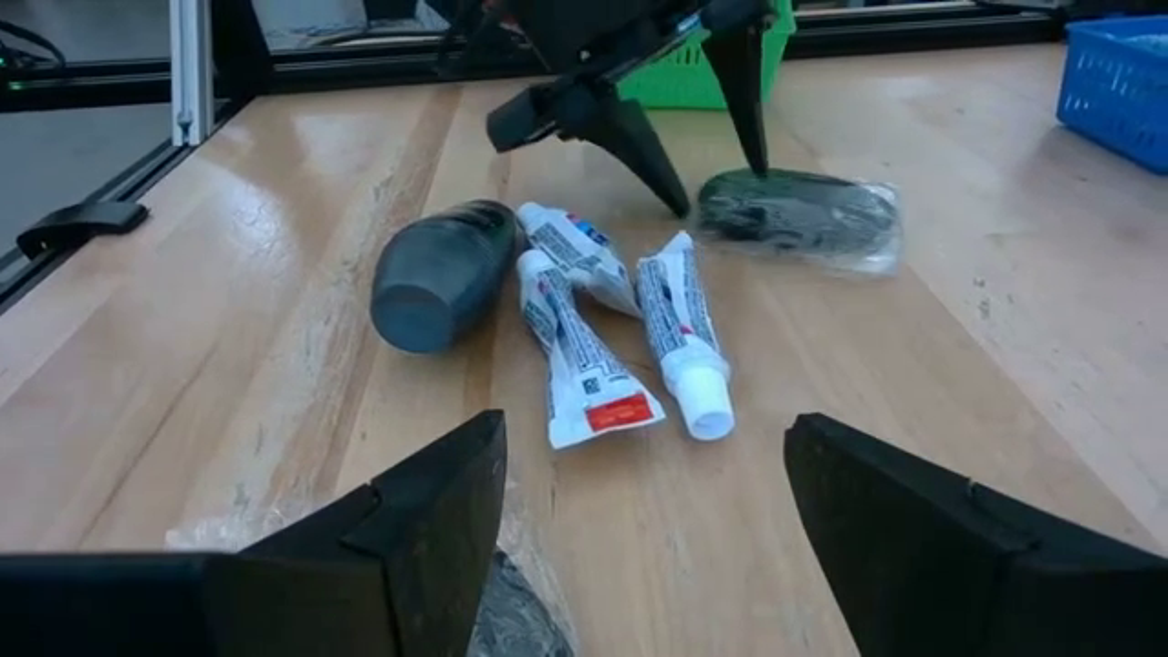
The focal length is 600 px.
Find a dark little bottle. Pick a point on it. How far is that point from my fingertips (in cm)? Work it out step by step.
Where the fingertips would meet: pixel (643, 434), depth ≈ 10.9 cm
Dark little bottle: pixel (444, 263), depth ≈ 21.4 cm
Forward = object depth − fingertip depth = 21.4 − 10.9 = 10.5 cm
Right of the fingertips ≈ -6.2 cm
Down from the fingertips ≈ -4.4 cm
Total distance = √(forward² + right² + down²) = √(10.5² + (-6.2)² + (-4.4)²) = 13.0 cm
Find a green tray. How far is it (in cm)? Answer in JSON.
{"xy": [676, 83], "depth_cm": 41.1}
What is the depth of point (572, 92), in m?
0.281
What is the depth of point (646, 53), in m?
0.263
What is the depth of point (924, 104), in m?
0.416
